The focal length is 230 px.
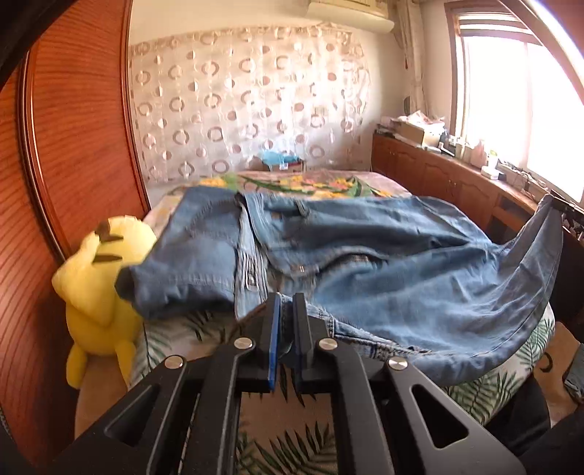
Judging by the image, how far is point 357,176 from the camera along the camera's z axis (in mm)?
1398

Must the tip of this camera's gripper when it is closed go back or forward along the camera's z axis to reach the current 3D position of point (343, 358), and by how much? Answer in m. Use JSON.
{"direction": "back", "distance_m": 0.063}

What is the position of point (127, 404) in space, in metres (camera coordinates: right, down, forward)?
(-0.046, 0.046, 0.040)

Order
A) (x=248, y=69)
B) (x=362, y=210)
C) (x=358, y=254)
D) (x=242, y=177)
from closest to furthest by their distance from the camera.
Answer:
1. (x=358, y=254)
2. (x=362, y=210)
3. (x=242, y=177)
4. (x=248, y=69)

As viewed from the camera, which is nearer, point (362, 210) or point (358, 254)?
point (358, 254)

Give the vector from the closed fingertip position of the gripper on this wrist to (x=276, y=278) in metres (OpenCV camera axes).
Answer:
(-0.011, 0.007, 0.147)

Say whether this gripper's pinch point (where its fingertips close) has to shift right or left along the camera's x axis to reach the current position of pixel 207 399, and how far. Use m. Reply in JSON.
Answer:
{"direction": "left", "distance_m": 0.021}

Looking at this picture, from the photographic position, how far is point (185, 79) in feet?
4.452

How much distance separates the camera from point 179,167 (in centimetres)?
178.6

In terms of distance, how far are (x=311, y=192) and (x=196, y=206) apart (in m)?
0.885

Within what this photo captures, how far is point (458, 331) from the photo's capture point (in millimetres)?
186

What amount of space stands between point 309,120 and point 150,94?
4.781 ft

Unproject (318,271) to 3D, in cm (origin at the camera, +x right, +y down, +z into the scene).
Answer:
(4.1, 3.2, 28.0)

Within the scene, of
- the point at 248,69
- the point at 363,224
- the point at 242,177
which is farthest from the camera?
the point at 248,69

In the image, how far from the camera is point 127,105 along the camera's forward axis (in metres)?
0.745

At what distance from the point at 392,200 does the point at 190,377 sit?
0.509 metres

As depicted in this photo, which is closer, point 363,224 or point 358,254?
point 358,254

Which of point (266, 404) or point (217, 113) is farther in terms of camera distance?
point (217, 113)

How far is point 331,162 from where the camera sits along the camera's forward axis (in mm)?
2040

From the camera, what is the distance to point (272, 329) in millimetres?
84

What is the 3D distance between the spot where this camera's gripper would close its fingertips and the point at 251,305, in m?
0.117

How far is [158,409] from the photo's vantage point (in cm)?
4.2

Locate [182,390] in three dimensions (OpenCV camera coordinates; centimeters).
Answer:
(-3.2, 4.4, 5.3)

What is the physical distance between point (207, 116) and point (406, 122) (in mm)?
1701

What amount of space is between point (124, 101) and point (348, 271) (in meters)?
1.201

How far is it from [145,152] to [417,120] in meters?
2.448

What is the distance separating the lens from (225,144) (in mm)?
1780
